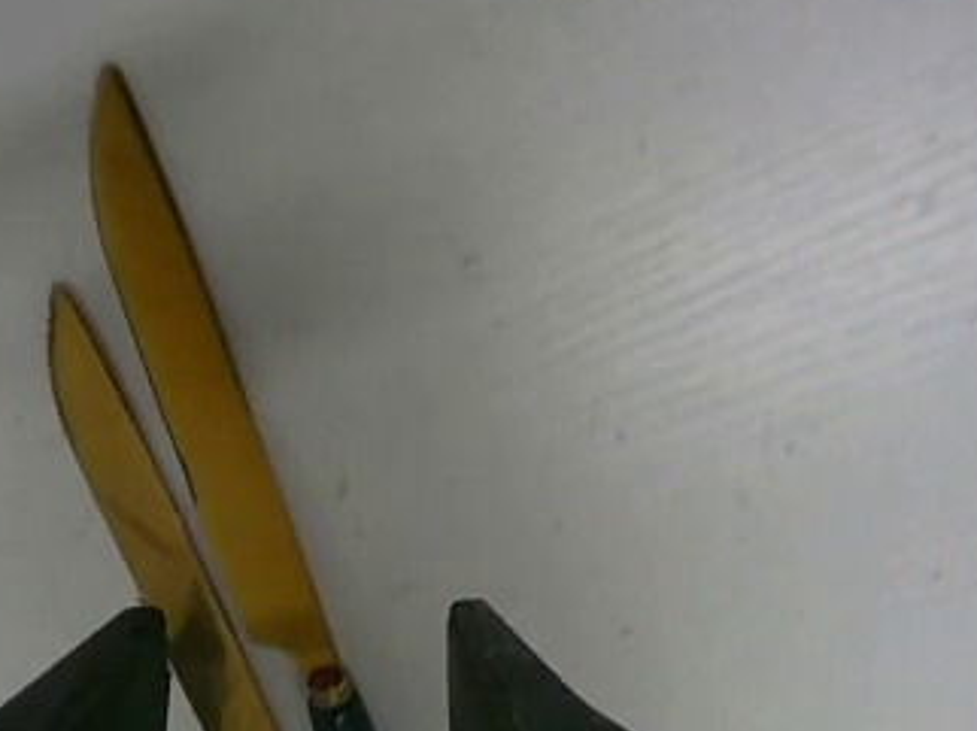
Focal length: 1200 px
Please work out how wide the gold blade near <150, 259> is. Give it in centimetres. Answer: 1.4 cm
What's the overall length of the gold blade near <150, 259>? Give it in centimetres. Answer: 10.8 cm
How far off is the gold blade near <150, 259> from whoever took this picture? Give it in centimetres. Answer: 19.0 cm
